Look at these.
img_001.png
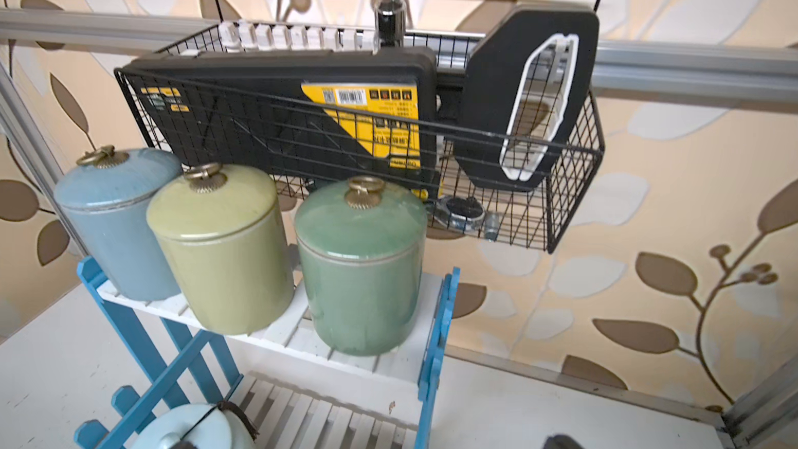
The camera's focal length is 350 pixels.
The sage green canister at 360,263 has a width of 3 inches.
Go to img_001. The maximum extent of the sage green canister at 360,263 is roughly 4 inches.
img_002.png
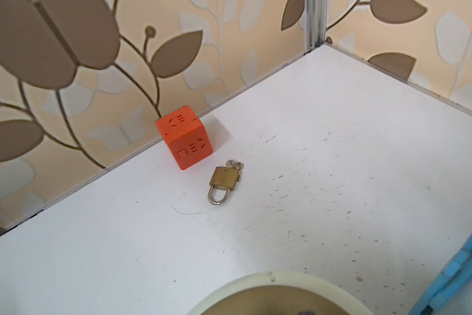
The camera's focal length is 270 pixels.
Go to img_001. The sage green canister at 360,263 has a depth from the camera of 7 inches.
